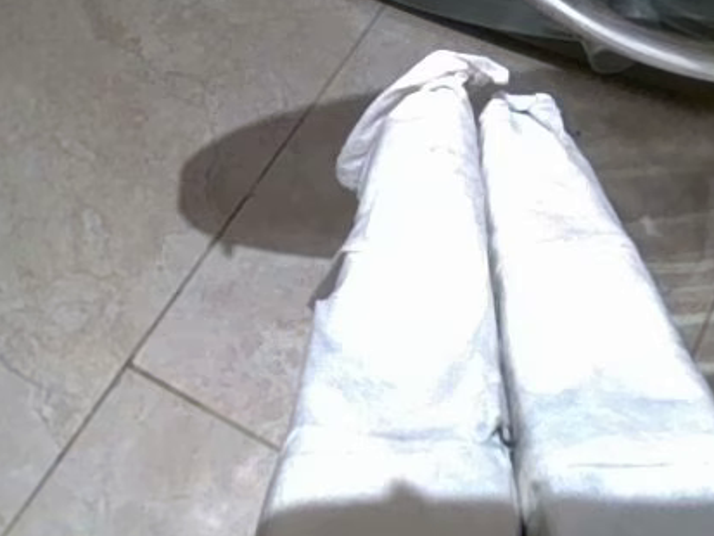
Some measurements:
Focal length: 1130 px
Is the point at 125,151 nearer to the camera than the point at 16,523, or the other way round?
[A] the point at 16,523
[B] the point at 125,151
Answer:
A
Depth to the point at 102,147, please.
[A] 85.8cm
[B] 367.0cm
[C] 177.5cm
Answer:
A
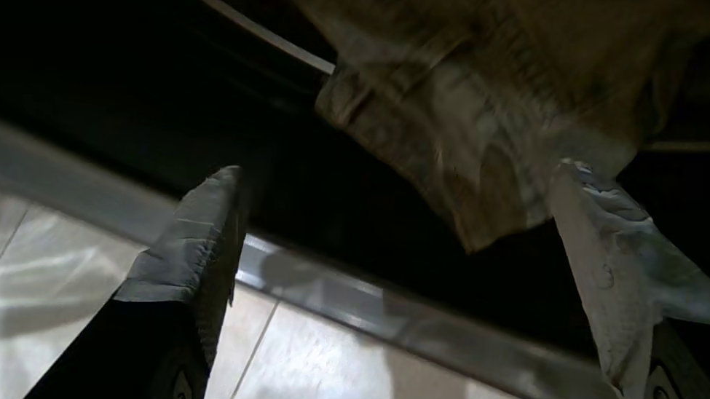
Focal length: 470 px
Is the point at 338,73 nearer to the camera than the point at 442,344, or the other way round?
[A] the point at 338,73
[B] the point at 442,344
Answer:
A
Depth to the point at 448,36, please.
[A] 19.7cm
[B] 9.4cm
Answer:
A
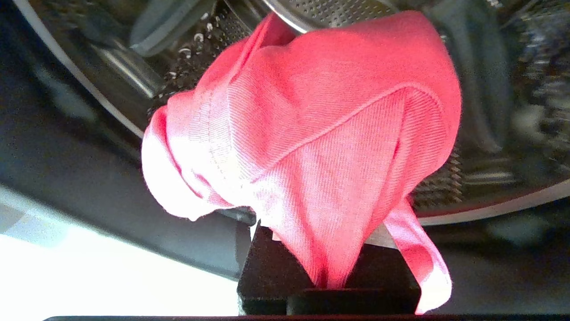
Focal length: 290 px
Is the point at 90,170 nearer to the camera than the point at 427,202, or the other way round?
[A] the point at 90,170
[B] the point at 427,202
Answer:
A
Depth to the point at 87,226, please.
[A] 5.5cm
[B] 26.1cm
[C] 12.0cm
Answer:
B
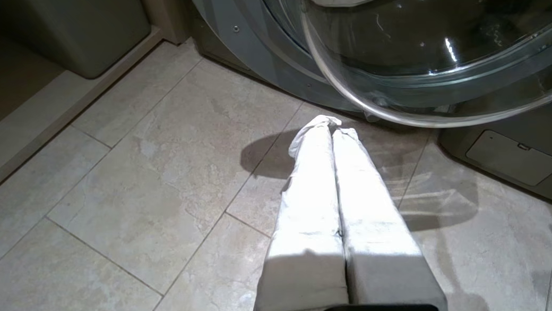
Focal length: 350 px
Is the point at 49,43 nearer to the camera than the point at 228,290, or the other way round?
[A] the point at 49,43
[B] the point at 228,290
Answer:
B
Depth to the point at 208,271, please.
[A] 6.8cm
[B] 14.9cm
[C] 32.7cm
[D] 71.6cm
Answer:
D
